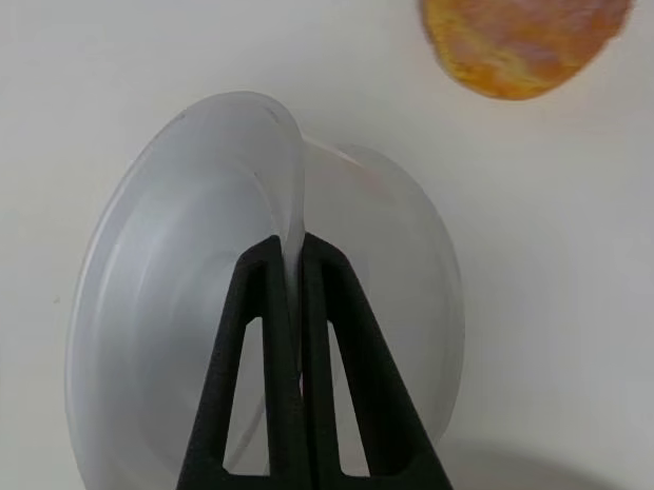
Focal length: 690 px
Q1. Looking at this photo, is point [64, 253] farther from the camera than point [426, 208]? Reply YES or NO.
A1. NO

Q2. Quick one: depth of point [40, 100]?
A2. 26.7 cm

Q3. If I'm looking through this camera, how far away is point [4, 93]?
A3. 26.4 cm

